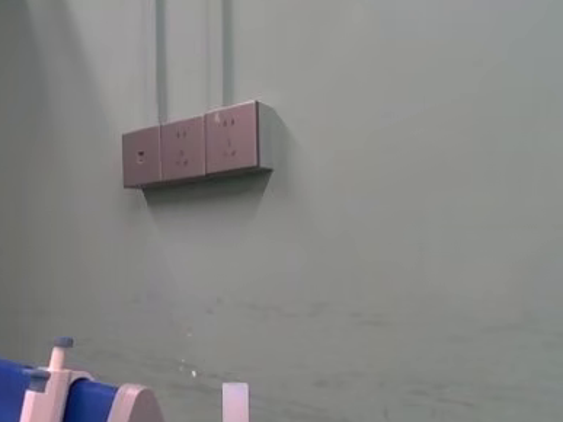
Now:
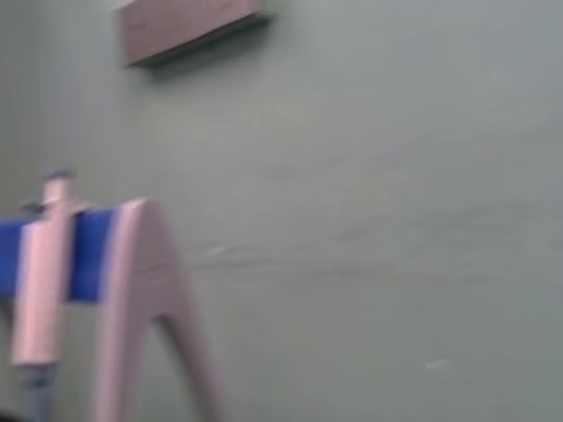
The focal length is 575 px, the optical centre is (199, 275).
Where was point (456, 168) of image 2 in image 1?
[431, 341]
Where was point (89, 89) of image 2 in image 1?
[88, 197]
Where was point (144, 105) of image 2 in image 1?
[141, 223]
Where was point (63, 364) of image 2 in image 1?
out of view
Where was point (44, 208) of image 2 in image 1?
[42, 378]
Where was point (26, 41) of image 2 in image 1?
[33, 139]
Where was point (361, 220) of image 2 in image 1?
[339, 372]
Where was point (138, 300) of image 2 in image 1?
out of view
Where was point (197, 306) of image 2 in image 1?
out of view
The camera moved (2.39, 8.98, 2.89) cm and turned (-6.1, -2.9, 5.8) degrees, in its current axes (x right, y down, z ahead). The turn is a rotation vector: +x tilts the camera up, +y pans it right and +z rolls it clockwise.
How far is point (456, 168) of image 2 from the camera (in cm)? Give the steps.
Match in image 1: (431, 341)
Lens distortion: small
Corrected for the turn = (431, 341) rotated by (6.1, 2.9, -5.8) degrees = (467, 255)
Shift in y = 255 − 168 = 87 px
Pixels from centre = 255 − 275 = -20 px
Depth = (focal length × move down − pixels from centre × move ahead) / shift = (575 × 8.98 − (-20) × 2.89) / 87 = (5163.5 − (-57.8)) / 87 = 5221.3 / 87 = 60.0 cm
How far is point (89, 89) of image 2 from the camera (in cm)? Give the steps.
Match in image 1: (88, 197)
Lens distortion: small
Corrected for the turn = (88, 197) rotated by (6.1, 2.9, -5.8) degrees = (106, 145)
Shift in y = 145 − 89 = 56 px
Pixels from centre = 145 − 275 = -130 px
Depth = (focal length × move down − pixels from centre × move ahead) / shift = (575 × 8.98 − (-130) × 2.89) / 56 = (5163.5 − (-375.7)) / 56 = 5539.2 / 56 = 98.9 cm
